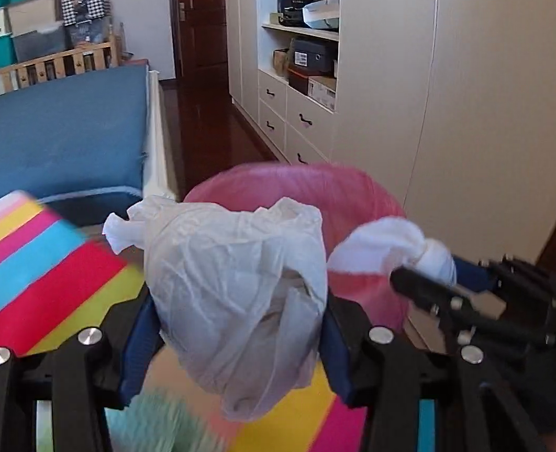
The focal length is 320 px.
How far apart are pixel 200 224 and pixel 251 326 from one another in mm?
36

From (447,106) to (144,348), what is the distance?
2.601ft

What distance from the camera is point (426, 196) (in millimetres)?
810

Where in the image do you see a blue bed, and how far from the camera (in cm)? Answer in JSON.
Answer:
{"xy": [43, 133], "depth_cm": 86.1}

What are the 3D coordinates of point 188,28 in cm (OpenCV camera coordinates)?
(-96.7, -223.5, 305.8)

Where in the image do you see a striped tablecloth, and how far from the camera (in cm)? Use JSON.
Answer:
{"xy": [43, 269], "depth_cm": 25.8}

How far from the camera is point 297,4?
1.630 metres

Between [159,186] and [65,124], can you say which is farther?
[65,124]

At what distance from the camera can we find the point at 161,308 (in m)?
0.098

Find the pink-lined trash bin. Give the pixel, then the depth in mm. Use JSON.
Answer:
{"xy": [341, 186], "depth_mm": 391}

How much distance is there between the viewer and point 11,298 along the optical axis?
0.733ft

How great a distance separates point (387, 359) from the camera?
0.071 metres

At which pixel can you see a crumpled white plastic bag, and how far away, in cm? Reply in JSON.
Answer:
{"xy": [236, 280], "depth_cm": 9.6}

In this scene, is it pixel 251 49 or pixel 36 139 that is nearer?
pixel 36 139

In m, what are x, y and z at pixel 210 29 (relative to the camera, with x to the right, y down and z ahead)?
(-0.726, -2.250, 3.149)

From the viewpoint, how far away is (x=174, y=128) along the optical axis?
2.546 meters

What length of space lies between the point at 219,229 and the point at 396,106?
88.9cm

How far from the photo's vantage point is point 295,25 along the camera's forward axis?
1.459 meters

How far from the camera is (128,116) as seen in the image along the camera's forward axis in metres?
0.985

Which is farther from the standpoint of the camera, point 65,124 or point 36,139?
point 65,124

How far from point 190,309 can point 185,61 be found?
151.91 inches
